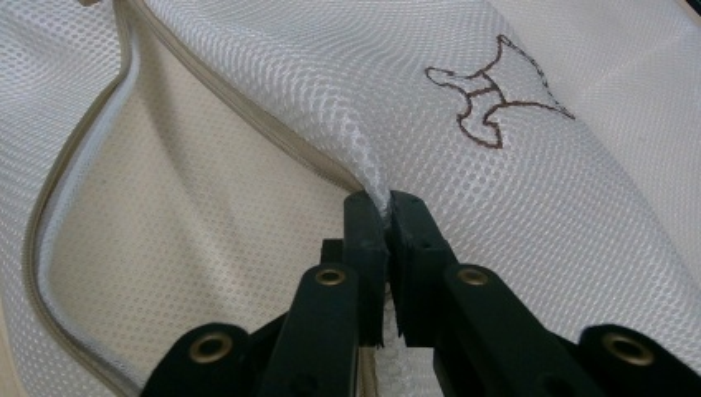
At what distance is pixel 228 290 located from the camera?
0.541ft

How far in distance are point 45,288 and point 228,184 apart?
85 millimetres

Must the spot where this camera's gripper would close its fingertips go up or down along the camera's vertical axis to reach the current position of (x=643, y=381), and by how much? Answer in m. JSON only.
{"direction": "down", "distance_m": 0.021}

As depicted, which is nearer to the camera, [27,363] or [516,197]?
[27,363]

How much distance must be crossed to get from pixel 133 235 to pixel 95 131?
5.7 cm

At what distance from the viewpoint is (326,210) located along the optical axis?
17.4 centimetres

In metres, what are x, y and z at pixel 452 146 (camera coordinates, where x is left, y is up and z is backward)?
(-0.051, 0.026, -0.178)

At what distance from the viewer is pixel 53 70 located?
0.187 m

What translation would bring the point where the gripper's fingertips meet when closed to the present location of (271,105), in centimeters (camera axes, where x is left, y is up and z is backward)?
(4.1, 4.6, -3.8)

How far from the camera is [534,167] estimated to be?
0.197m

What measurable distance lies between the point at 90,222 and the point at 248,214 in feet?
0.239

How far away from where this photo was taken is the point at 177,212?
0.566 ft

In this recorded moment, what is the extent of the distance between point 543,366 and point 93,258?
0.596ft

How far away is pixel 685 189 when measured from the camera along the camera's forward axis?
0.255m

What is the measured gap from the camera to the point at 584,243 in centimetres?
19.1

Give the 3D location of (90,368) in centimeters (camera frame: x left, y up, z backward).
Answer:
(9.9, -6.5, -13.6)

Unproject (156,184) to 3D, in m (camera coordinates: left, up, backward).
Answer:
(0.095, 0.007, -0.176)

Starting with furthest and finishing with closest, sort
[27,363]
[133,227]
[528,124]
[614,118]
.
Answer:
[614,118] → [528,124] → [133,227] → [27,363]

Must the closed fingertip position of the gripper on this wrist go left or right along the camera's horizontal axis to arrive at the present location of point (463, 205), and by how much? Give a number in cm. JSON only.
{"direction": "right", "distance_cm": 4.7}

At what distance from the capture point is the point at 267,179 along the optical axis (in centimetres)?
18.0

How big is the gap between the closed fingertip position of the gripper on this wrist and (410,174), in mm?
64

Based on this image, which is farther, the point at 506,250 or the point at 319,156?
the point at 506,250

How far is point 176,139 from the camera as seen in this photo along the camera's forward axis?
0.183m

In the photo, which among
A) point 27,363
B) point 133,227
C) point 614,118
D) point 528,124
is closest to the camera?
point 27,363

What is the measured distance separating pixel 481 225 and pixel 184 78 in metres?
0.171

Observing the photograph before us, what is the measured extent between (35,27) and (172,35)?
0.076 m

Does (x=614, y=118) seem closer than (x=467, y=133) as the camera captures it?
No
